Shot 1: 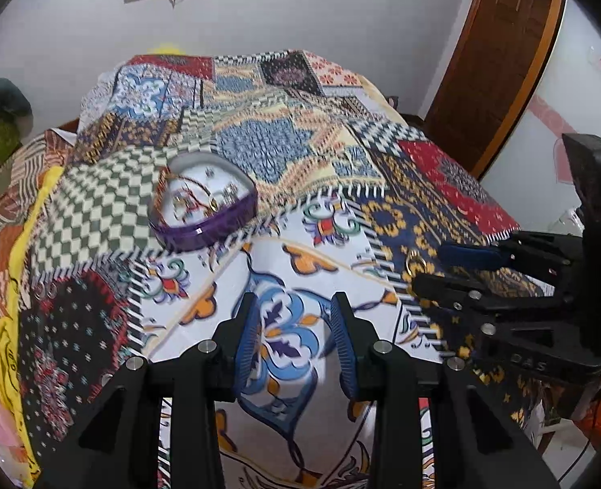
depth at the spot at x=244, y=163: 267 mm
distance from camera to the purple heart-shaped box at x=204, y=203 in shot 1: 204 mm
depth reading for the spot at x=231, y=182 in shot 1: 216 mm
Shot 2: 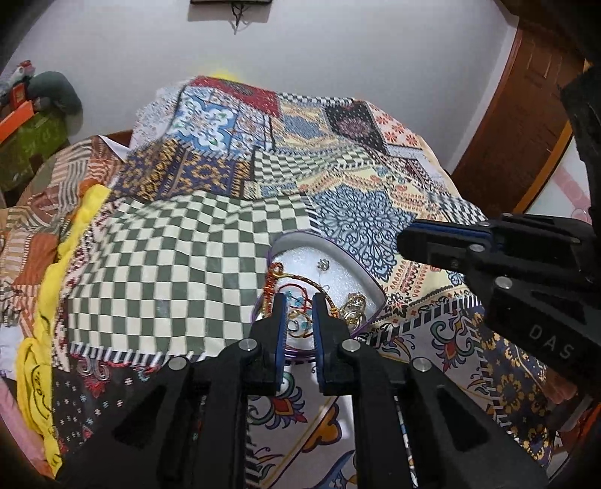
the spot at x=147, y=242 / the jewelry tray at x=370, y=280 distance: 198 mm
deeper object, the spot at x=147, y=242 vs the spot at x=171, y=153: The spot at x=171, y=153
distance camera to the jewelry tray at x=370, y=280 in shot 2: 176 mm
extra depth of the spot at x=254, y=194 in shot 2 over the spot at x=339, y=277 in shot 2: 108 mm
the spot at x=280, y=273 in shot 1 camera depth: 167 mm
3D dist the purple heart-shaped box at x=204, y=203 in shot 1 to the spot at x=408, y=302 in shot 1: 181 mm
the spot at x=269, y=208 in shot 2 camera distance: 247 mm
